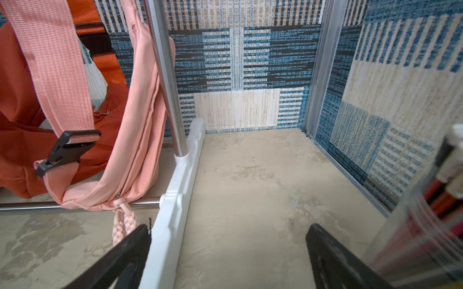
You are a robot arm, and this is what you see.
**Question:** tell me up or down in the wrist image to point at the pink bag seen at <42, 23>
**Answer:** Up

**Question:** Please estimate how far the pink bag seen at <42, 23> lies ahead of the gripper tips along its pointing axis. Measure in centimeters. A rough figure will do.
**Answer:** About 13 centimeters

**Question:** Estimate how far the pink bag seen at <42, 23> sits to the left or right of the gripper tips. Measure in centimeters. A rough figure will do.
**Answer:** Left 19 centimeters

